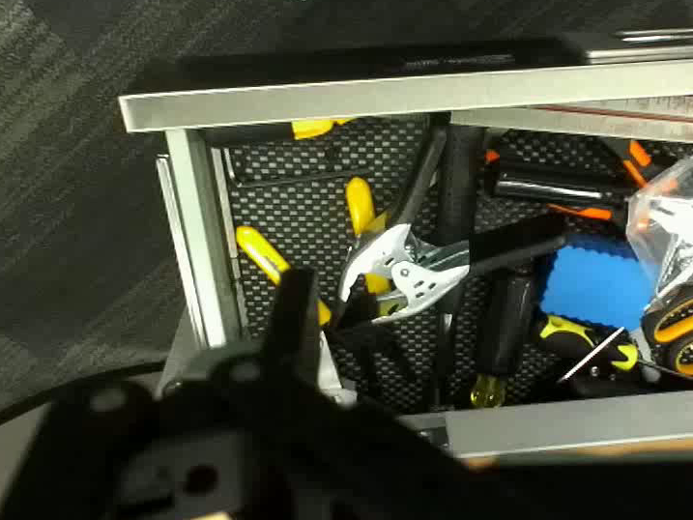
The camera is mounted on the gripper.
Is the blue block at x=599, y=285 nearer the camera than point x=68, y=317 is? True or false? true
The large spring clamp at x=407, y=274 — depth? 16.6 inches
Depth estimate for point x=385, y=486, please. 3.2 inches
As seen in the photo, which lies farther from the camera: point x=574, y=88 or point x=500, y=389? point x=500, y=389
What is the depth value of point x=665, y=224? 16.8 inches
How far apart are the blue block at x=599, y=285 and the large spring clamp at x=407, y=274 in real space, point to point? 4.8 inches
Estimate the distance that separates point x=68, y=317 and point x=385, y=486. 55.7 inches
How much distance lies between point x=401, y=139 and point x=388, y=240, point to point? 2.3 inches
